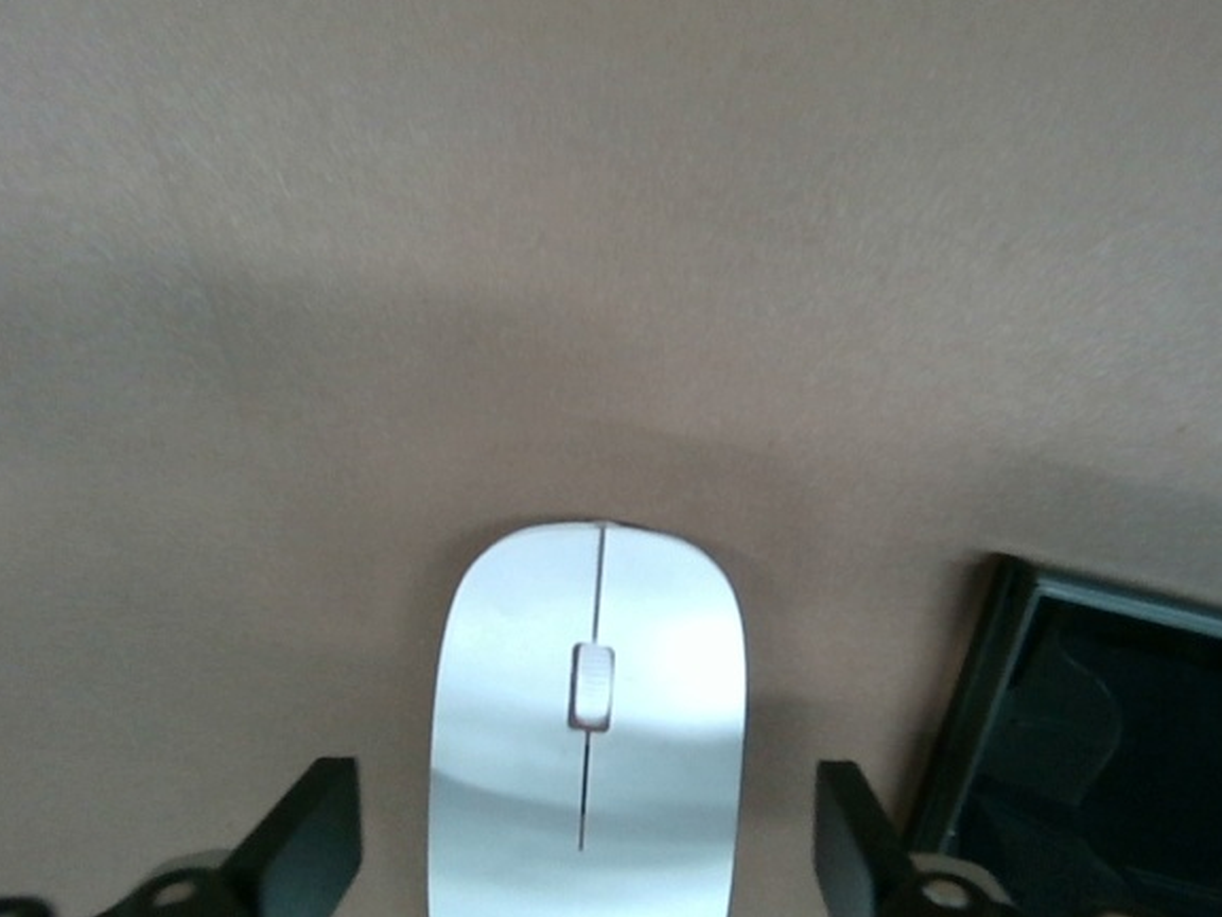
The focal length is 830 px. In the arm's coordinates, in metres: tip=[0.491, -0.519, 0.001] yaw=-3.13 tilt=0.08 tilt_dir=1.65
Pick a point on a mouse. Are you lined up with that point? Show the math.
Mouse: pixel (586, 739)
Going straight down, the gripper lands at: (587, 814)
Gap right in the picture ≈ 0.002 m
Gap up in the picture ≈ 0.024 m
Picture right, in the arm's axes = (cos(yaw), sin(yaw)) = (cos(-3.13), sin(-3.13)) = (-1.000, -0.012)
Picture up, in the arm's axes = (-sin(yaw), cos(yaw)) = (0.012, -1.000)
Move = gap right × picture right + gap up × picture up = 0.002 × (-1.000, -0.012) + 0.024 × (0.012, -1.000) = (-0.002, -0.024) m
New position = tip + move = (0.491, -0.519) + (-0.002, -0.024) = (0.489, -0.543) m
Distance to move = √((-0.002)² + (-0.024)²) = 0.024 m
Lined up (within 0.02 m)? 0.024 ≥ 0.02, so no
